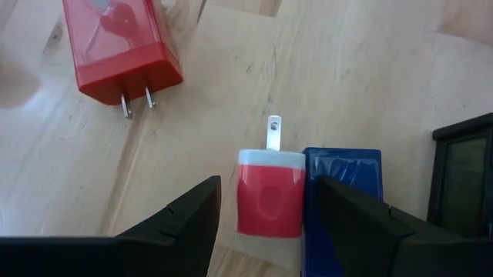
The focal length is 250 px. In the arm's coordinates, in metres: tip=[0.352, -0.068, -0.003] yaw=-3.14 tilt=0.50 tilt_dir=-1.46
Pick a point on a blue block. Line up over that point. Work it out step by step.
Blue block: at (351, 165)
Where the gripper would land: (271, 184)
Gap right in the image ≈ 0.035 m
Gap up in the image ≈ 0.008 m
Image right, in the arm's axes = (cos(yaw), sin(yaw)) = (cos(-3.14), sin(-3.14)) = (-1.000, -0.002)
Image up, in the arm's axes = (-sin(yaw), cos(yaw)) = (0.002, -1.000)
Move = gap right * image right + gap up * image up = 0.035 * (-1.000, -0.002) + 0.008 * (0.002, -1.000) = (-0.035, -0.008) m
New position = tip + move = (0.352, -0.068) + (-0.035, -0.008) = (0.317, -0.076) m
Distance to move = sqrt((-0.035)^2 + (-0.008)^2) = 0.036 m
Lined up before the move (within 0.02 m)? 0.036 >= 0.02, so no
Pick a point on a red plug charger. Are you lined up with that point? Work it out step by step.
Red plug charger: at (127, 65)
Where the gripper would land: (271, 184)
Gap right in the image ≈ -0.063 m
Gap up in the image ≈ 0.051 m
Image right, in the arm's axes = (cos(yaw), sin(yaw)) = (cos(-3.14), sin(-3.14)) = (-1.000, -0.002)
Image up, in the arm's axes = (-sin(yaw), cos(yaw)) = (0.002, -1.000)
Move = gap right * image right + gap up * image up = -0.063 * (-1.000, -0.002) + 0.051 * (0.002, -1.000) = (0.063, -0.051) m
New position = tip + move = (0.352, -0.068) + (0.063, -0.051) = (0.415, -0.119) m
Distance to move = sqrt(0.063^2 + (-0.051)^2) = 0.081 m
Lined up (within 0.02 m)? 0.081 >= 0.02, so no
